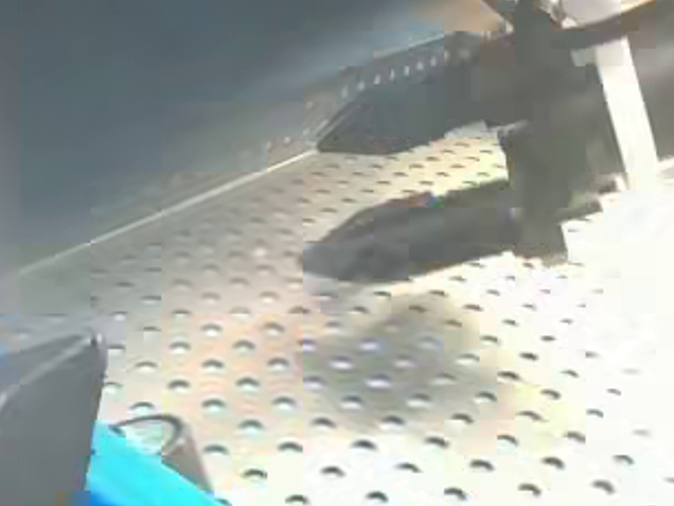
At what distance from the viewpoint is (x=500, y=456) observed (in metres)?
0.25

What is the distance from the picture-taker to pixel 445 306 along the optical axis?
12.86 inches

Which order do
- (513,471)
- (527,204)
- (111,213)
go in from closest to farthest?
(513,471), (527,204), (111,213)

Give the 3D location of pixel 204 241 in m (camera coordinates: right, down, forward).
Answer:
(-0.056, -0.004, 0.365)

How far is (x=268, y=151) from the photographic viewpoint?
43.7cm

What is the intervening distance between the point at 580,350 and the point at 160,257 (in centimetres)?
16.8

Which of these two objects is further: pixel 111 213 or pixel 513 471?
pixel 111 213

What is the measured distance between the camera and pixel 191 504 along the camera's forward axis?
0.482 ft

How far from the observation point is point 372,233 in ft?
1.10

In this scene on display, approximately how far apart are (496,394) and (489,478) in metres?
0.04

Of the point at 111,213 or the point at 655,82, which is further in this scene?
the point at 111,213

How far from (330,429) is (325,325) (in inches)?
2.18

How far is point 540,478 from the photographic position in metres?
0.25

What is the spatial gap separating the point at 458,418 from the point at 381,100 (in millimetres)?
124

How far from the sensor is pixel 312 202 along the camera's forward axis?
0.41 meters

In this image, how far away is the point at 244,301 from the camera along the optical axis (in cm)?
32.2

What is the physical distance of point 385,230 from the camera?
1.096ft

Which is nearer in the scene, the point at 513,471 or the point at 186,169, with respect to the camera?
the point at 513,471

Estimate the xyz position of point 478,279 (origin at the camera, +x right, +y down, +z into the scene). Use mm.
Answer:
(56, 11, 345)

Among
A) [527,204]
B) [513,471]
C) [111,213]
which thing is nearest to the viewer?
[513,471]

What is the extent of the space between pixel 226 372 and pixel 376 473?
0.07 meters

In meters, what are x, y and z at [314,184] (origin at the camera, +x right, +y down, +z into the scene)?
(-0.011, -0.034, 0.429)
